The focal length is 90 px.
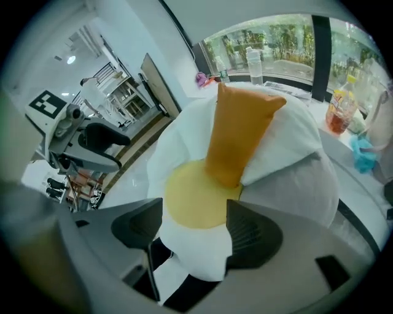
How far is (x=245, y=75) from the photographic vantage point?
493mm

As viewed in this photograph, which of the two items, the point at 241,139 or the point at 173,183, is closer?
the point at 241,139

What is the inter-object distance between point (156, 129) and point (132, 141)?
54.9 centimetres

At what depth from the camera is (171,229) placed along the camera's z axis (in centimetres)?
38.4

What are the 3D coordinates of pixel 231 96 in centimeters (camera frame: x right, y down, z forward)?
(9.8, -15.7, 21.4)

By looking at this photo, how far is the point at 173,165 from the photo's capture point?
1.830ft

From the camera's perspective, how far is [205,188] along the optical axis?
1.394 feet

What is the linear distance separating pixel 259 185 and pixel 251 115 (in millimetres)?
235

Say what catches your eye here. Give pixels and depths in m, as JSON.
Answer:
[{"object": "cushion", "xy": [239, 131], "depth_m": 0.235}]

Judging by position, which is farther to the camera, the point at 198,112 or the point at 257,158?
the point at 198,112

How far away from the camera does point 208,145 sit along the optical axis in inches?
19.00

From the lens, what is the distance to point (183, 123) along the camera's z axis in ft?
1.768

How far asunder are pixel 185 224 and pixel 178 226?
4.4cm

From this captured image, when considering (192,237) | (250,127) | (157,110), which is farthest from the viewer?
(157,110)

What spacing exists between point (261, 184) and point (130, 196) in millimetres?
1408

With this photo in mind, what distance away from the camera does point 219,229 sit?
0.302 metres

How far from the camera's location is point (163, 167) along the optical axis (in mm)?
560

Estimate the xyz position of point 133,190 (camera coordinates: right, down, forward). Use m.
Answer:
(-0.812, 0.460, 1.065)
